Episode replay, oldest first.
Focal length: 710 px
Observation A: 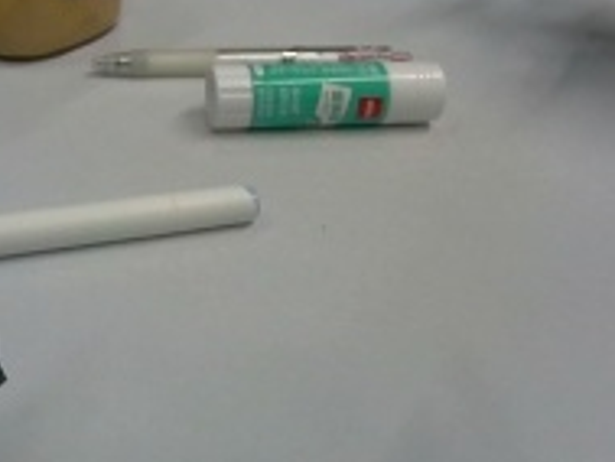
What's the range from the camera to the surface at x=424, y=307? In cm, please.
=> 21.8 centimetres
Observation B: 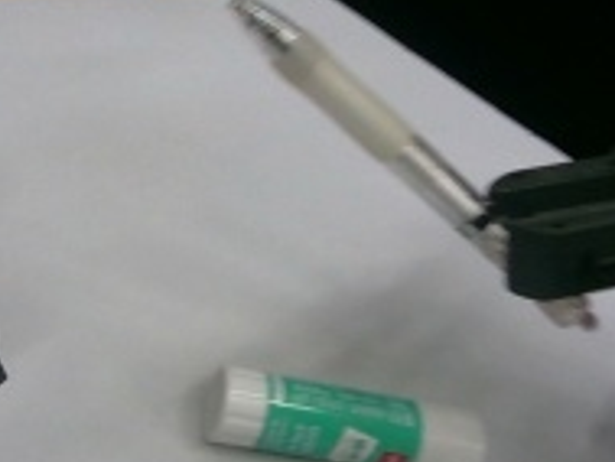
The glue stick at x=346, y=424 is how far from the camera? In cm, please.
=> 23.6 centimetres
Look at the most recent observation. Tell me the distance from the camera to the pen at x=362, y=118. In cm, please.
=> 16.6 centimetres
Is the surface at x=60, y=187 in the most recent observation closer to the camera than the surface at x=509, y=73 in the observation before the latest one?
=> yes
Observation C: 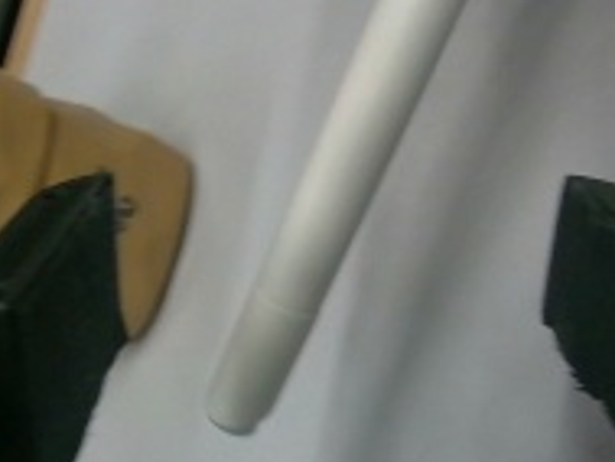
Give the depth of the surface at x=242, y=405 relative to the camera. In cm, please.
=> 12.5 centimetres
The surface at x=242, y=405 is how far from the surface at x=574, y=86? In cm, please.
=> 10.0 centimetres
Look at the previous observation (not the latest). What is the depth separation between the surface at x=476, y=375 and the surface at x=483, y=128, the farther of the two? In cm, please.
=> 20.7 centimetres
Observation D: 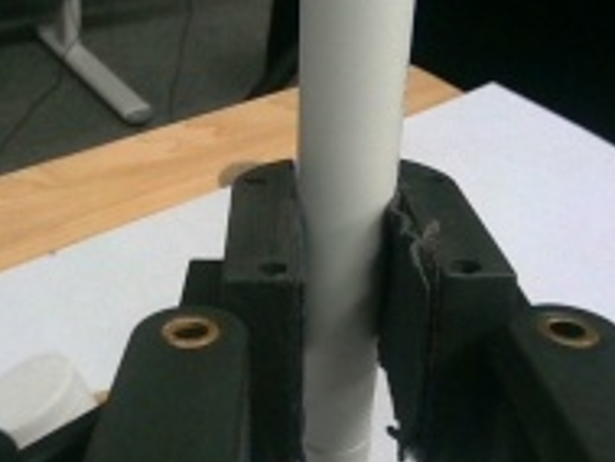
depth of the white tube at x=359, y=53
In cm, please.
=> 8.1 centimetres
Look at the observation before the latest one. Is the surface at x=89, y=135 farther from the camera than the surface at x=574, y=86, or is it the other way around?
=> the surface at x=89, y=135
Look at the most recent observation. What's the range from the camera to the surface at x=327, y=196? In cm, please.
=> 9.1 centimetres
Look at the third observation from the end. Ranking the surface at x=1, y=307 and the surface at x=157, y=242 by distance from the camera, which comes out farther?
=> the surface at x=157, y=242
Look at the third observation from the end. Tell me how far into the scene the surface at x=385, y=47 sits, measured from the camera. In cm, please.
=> 57.5 centimetres
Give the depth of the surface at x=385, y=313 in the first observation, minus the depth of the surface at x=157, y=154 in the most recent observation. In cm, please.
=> -25.0 centimetres
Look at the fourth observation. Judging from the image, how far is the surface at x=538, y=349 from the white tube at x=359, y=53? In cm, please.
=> 3.8 centimetres
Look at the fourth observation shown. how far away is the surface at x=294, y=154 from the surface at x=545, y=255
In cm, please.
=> 17.7 centimetres
